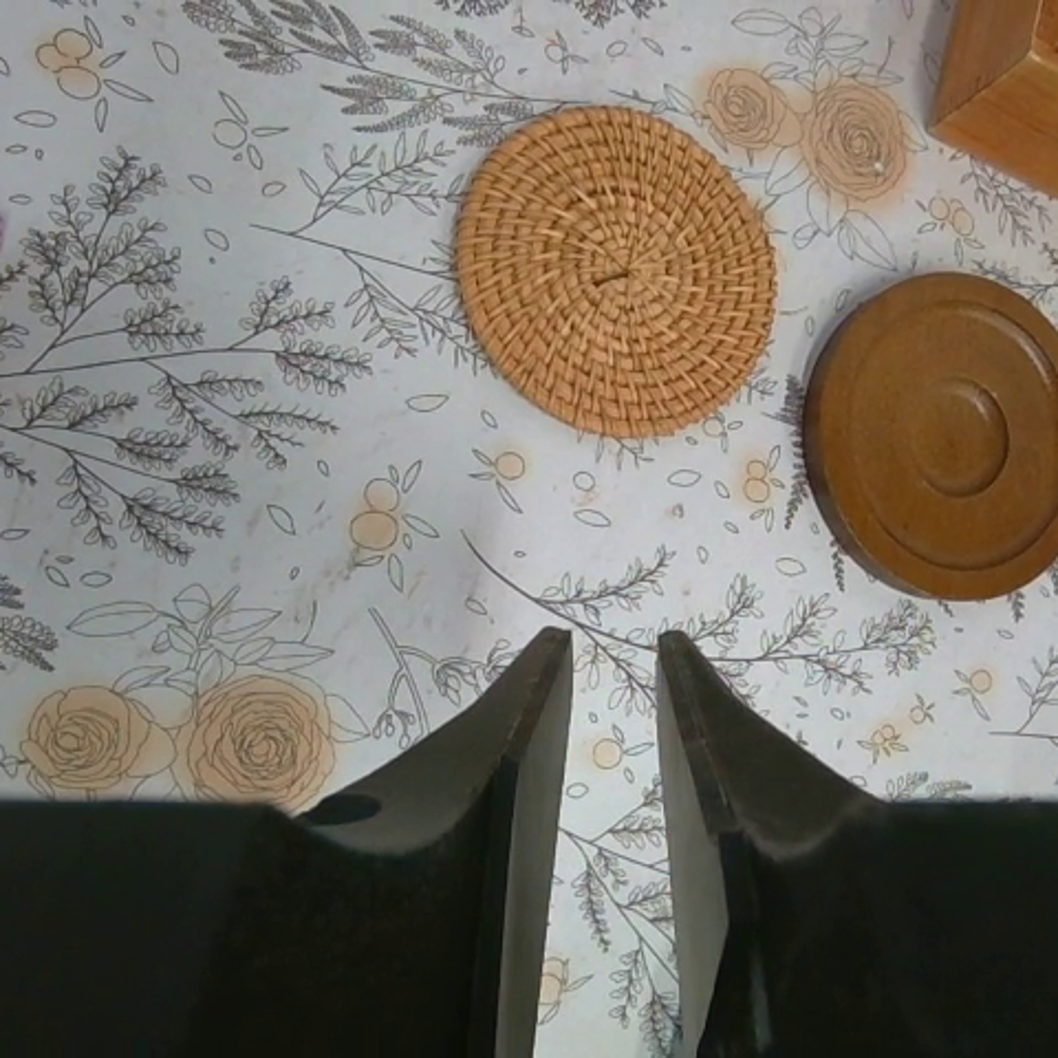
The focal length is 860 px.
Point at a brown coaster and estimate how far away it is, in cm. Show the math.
Pixel: (946, 430)
Endpoints: (949, 274), (949, 596)
Size in pixels = 596 − 274 = 322 px
True size ≈ 10.6 cm
Depth = focal length × true size ÷ size in pixels = 860 × 10.6 ÷ 322 = 28.3 cm
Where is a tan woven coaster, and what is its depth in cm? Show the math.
Pixel: (613, 254)
Endpoints: (512, 140), (718, 407)
Size in pixels = √((718 − 512)² + (407 − 140)²) = 337 px
True size ≈ 9.7 cm
Depth = focal length × true size ÷ size in pixels = 860 × 9.7 ÷ 337 = 24.8 cm
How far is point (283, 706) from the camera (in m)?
0.228
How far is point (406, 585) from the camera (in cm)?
23.8
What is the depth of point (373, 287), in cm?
23.8
